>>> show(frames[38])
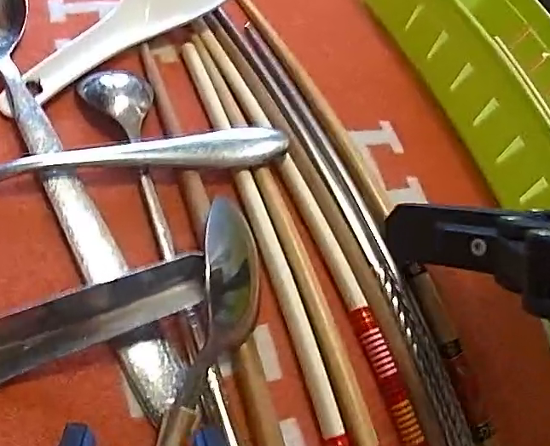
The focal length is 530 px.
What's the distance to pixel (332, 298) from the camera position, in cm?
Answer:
16.8
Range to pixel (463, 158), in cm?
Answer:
23.5
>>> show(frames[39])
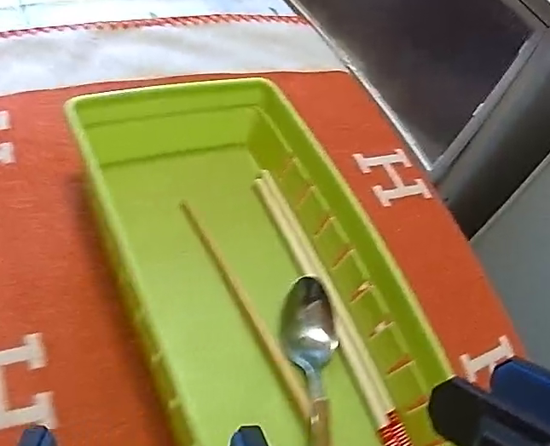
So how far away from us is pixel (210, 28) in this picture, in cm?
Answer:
40.0
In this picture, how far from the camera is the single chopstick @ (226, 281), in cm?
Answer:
25.8
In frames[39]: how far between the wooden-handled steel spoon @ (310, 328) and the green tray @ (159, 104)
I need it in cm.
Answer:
13.8
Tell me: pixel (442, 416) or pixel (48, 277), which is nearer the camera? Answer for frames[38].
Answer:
pixel (48, 277)
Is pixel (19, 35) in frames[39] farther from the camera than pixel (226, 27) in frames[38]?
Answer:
yes
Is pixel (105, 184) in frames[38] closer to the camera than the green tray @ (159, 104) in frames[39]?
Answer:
yes
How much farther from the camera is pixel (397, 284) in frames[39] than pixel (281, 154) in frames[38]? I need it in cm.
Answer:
5.5
